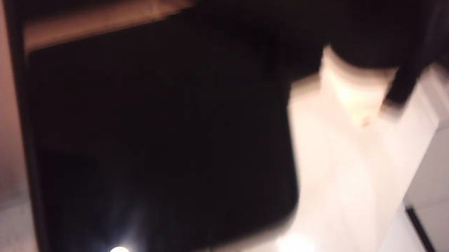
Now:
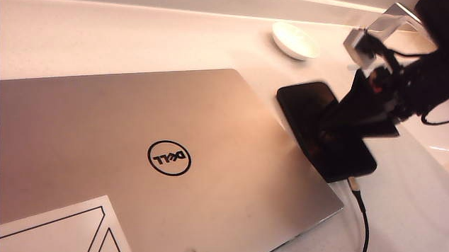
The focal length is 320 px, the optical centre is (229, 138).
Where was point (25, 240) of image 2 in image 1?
out of view
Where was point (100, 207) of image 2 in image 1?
out of view
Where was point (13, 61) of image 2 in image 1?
out of view
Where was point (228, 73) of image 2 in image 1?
out of view
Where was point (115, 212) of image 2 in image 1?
out of view
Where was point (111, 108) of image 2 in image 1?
out of view
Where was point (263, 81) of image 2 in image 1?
out of view
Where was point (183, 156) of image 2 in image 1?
out of view
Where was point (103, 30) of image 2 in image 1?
out of view
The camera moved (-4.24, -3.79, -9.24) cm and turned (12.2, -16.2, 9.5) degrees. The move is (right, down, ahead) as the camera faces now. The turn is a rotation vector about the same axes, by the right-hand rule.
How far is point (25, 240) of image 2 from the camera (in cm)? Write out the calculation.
Same point in image 1: out of view, so can't triangulate
Depth ≈ 20.1 cm
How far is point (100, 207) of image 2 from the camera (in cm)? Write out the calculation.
Same point in image 1: out of view, so can't triangulate
Depth ≈ 23.4 cm
